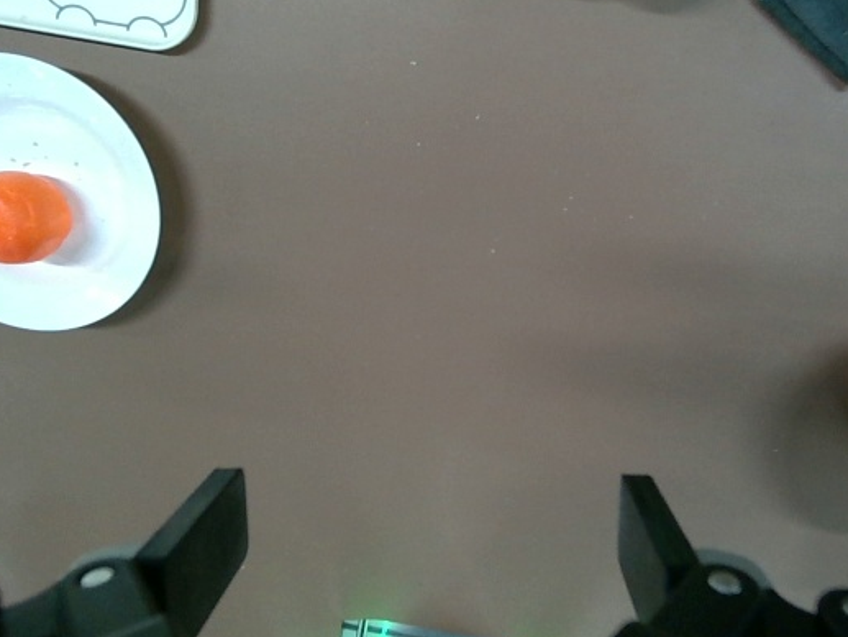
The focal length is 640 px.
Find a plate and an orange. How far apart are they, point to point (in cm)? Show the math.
Plate: at (25, 115), depth ≈ 51.3 cm
Orange: at (13, 214), depth ≈ 48.2 cm
Offset in the image plane ≈ 8.4 cm
Depth offset = 51.3 - 48.2 = 3.1 cm
Total distance = sqrt(offset in the image plane^2 + depth offset^2) = sqrt(8.4^2 + 3.1^2) = 9.0 cm
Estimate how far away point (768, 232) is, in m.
0.525
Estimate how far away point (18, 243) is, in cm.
48.9
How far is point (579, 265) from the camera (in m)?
0.538
